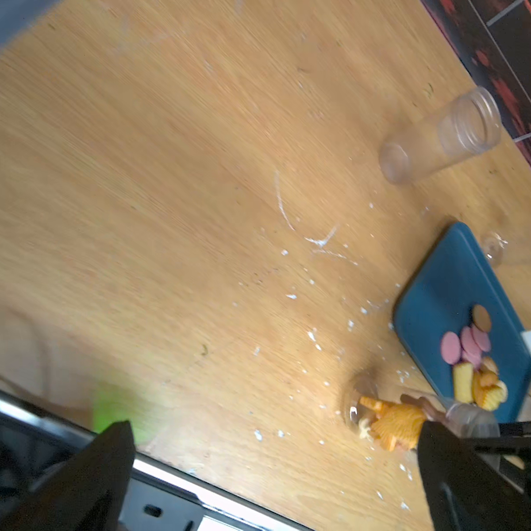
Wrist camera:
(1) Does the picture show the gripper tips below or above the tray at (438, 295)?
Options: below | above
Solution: below
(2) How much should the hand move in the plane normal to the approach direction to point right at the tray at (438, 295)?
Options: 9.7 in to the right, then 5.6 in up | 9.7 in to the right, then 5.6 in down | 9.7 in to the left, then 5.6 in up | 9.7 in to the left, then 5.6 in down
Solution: 9.7 in to the right, then 5.6 in down
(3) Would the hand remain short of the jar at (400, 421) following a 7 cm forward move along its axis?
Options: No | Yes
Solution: Yes
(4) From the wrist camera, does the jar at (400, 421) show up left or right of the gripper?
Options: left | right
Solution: right
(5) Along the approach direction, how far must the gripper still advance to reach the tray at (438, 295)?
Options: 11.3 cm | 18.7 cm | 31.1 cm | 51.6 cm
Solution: 31.1 cm
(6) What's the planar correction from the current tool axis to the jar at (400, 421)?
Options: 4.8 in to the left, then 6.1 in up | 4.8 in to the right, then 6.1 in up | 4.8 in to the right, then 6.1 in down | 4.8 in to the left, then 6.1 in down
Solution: 4.8 in to the right, then 6.1 in down
